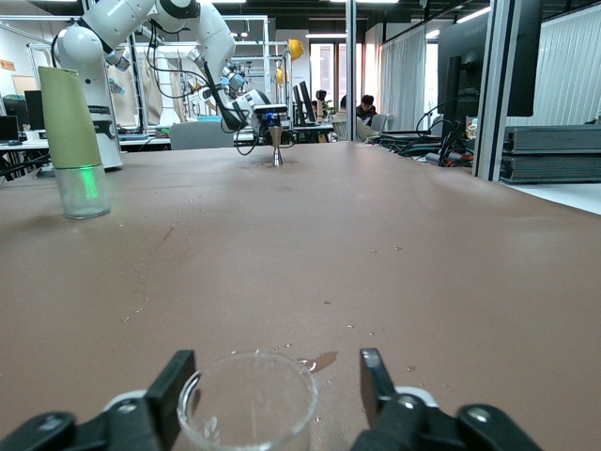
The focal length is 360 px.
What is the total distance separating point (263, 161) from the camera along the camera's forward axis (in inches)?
48.67

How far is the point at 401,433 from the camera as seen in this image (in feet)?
0.303

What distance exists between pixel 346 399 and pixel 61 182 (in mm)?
581

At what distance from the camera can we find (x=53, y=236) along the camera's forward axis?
51.4 cm

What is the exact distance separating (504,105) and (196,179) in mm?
711

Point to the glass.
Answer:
(249, 403)

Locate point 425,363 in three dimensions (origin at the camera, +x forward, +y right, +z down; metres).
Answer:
(0.234, 0.080, 0.088)

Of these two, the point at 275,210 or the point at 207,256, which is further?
the point at 275,210

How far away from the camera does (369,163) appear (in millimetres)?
1084

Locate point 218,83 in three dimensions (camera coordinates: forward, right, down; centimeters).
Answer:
(110.6, -25.8, -44.0)

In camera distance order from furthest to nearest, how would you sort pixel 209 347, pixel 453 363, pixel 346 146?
pixel 346 146 → pixel 209 347 → pixel 453 363

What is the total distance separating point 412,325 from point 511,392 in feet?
0.262

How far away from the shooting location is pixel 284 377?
212 millimetres

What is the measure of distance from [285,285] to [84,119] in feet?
1.506

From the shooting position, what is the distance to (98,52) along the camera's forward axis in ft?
3.288

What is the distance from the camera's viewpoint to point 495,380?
217 millimetres

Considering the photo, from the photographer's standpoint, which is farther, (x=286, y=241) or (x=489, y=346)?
(x=286, y=241)

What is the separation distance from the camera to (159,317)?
299 millimetres
